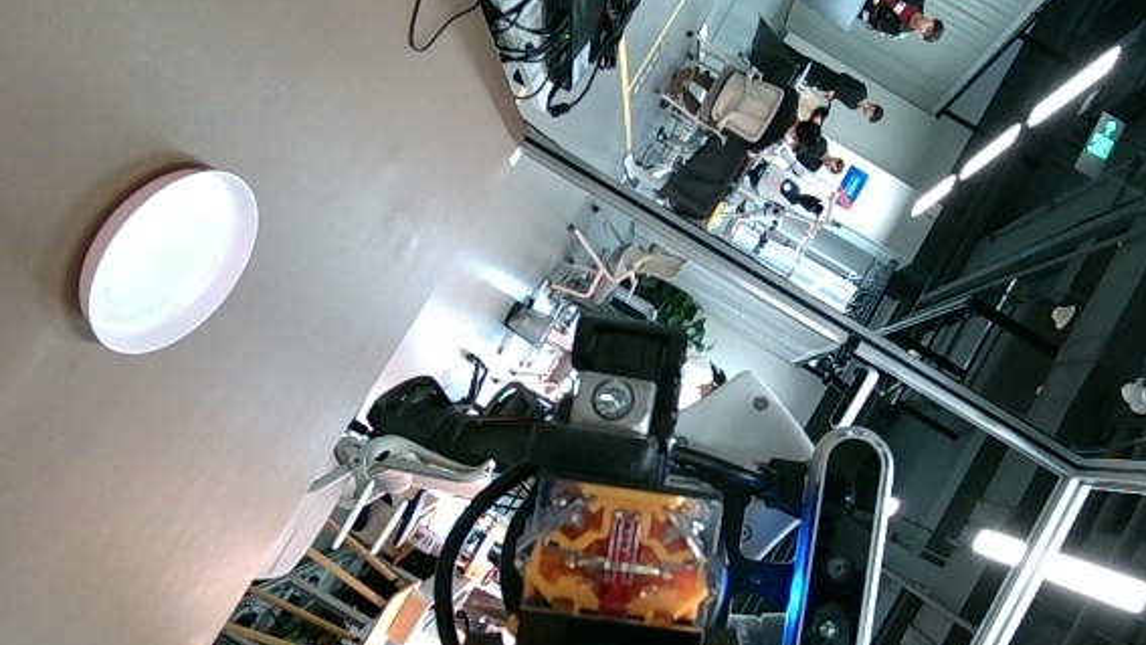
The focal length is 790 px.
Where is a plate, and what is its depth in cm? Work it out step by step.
Location: (168, 255)
Endpoints: (94, 332), (244, 182)
Apparent span = sqrt((244 - 94)^2 + (332 - 182)^2) = 212 px
Physical span: about 18.2 cm
Depth = focal length * physical span / apparent span = 790 * 18.2 / 212 = 67.8 cm
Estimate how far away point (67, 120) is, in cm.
53.9
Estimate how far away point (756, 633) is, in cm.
30.9
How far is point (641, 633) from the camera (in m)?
0.152
